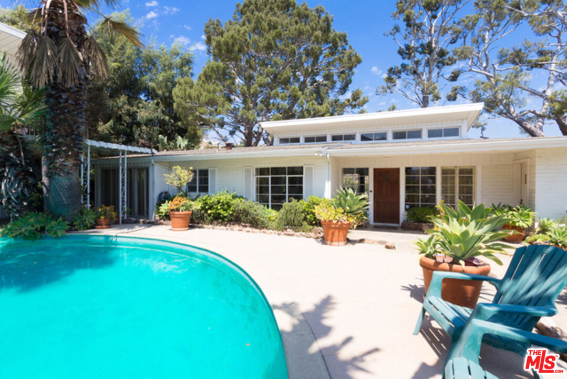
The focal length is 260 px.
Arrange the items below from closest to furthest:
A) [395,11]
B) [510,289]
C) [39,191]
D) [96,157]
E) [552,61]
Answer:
[510,289], [39,191], [96,157], [552,61], [395,11]

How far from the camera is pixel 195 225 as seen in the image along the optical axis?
970 cm

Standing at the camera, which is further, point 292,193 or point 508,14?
point 508,14

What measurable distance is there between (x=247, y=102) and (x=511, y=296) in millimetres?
18167

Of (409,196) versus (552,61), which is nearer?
(409,196)

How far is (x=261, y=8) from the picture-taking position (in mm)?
20094

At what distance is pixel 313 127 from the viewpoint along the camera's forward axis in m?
12.6

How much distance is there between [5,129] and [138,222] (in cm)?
469

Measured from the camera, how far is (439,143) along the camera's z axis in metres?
8.00

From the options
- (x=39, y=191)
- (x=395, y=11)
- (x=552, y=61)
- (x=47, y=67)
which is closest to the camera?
(x=47, y=67)

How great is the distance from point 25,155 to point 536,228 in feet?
50.5

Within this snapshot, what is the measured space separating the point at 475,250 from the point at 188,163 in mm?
10843

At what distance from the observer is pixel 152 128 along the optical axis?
1878cm

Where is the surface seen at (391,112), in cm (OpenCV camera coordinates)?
(437, -310, 1059)

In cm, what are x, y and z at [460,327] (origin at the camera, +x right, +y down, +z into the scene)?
(139, 108, 205)

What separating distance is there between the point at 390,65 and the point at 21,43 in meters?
26.8

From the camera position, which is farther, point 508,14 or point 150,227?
point 508,14

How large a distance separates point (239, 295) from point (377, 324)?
7.13 feet

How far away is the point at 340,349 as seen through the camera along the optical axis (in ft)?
8.00

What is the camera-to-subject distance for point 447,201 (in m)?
9.64

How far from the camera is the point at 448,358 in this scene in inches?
80.4

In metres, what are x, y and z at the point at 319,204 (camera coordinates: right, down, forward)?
(1.11, 0.46, 7.97)

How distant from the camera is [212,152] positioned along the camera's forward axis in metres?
10.2
